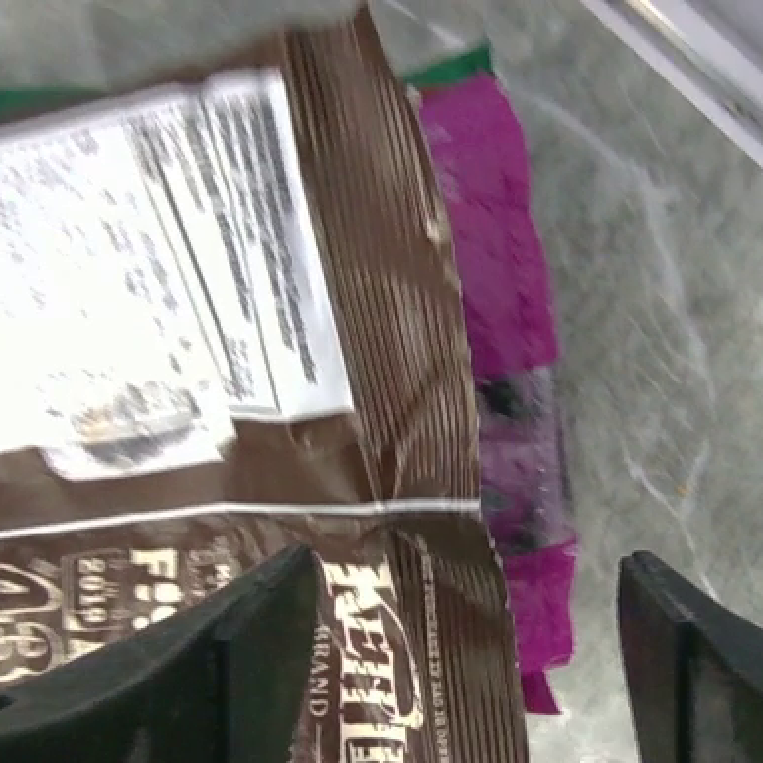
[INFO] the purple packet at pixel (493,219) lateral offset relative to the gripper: 0.2 cm right
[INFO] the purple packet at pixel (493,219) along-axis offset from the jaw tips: 8.2 cm
